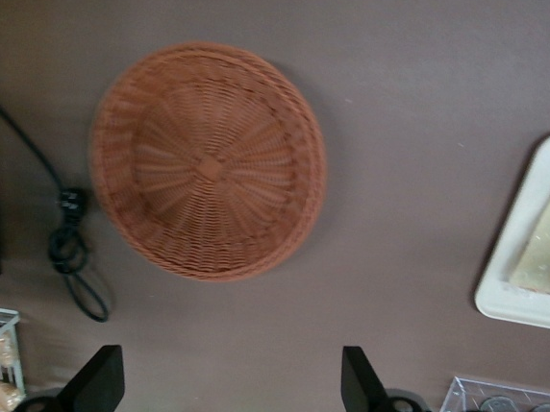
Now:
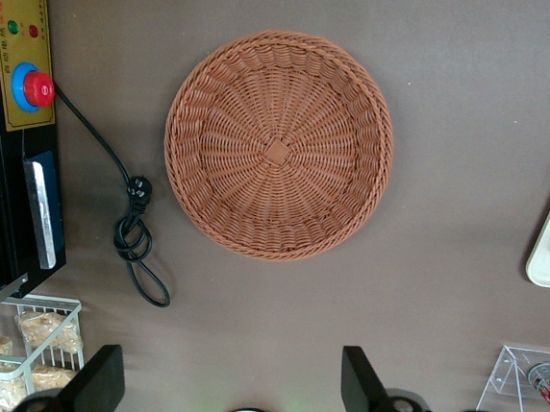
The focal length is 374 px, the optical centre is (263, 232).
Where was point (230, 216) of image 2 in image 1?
[163, 232]
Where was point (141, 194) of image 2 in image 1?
[73, 206]
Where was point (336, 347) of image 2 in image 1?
[281, 370]
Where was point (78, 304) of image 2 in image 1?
[15, 316]
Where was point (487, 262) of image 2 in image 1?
[436, 290]
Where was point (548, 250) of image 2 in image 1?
[498, 279]
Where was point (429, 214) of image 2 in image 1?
[373, 238]
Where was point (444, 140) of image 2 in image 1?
[387, 161]
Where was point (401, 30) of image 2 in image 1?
[338, 44]
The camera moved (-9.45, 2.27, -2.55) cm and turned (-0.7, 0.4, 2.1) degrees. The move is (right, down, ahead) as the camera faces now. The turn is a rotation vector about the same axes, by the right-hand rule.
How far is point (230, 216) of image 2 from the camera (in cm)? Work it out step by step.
Same point in image 1: (163, 232)
Lens distortion: small
Corrected for the turn = (163, 232) rotated by (0.7, -0.4, -2.1) degrees = (160, 231)
Disparity in x = 160 - 230 = -70 px
Pixels from centre = 160 - 263 = -103 px
Depth = (focal length × move right - pixels from centre × move ahead) / disparity = (374 × (-9.45) - (-103) × (-2.55)) / (-70) = (-3534.3 - 262.65) / (-70) = -3796.95 / (-70) = 54.2 cm
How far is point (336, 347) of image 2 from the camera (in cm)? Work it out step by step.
Same point in image 1: (281, 370)
Lens distortion: small
Corrected for the turn = (281, 370) rotated by (0.7, -0.4, -2.1) degrees = (283, 364)
Disparity in x = 283 - 336 = -53 px
Pixels from centre = 283 - 263 = 20 px
Depth = (focal length × move right - pixels from centre × move ahead) / disparity = (374 × (-9.45) - 20 × (-2.55)) / (-53) = (-3534.3 - (-51)) / (-53) = -3483.3 / (-53) = 65.7 cm
